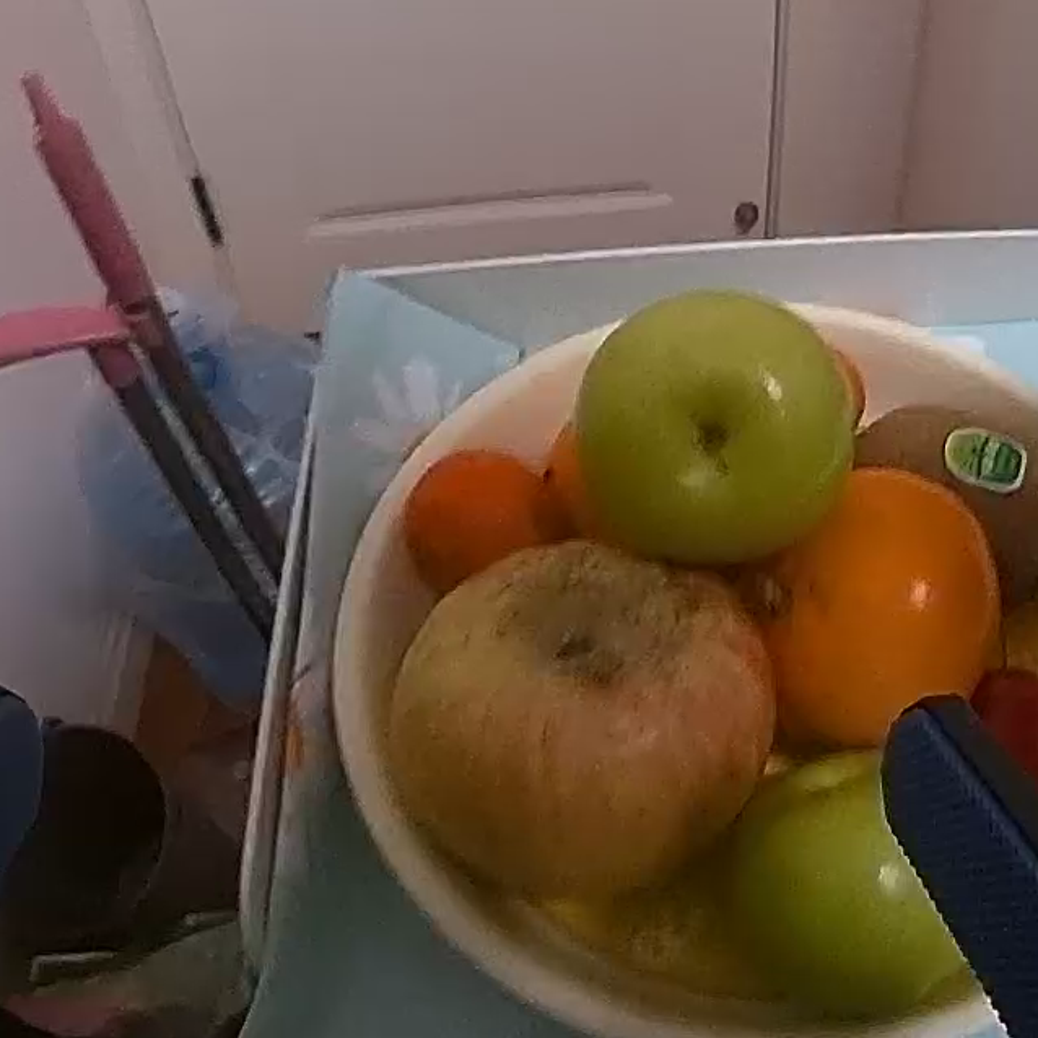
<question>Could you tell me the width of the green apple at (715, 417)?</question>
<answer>5.2 cm</answer>
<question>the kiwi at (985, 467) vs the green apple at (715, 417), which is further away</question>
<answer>the kiwi</answer>
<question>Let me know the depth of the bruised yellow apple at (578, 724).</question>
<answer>15.9 cm</answer>
